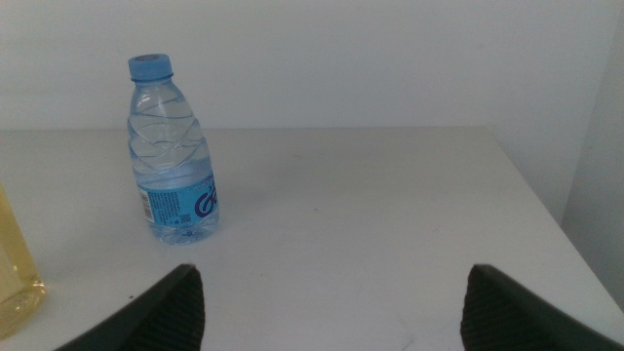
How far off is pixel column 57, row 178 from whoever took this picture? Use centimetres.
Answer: 52.4
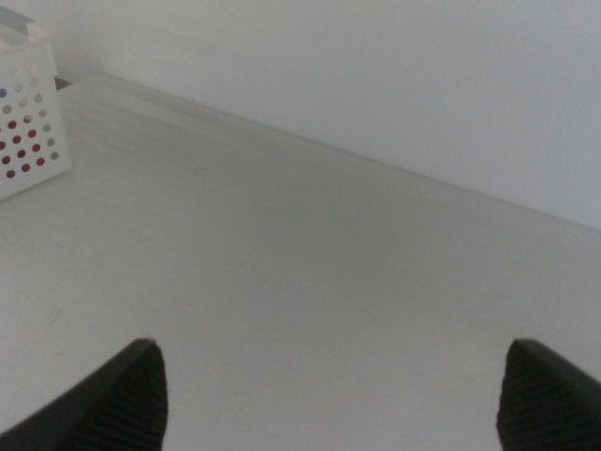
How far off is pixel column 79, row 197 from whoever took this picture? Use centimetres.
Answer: 57.9
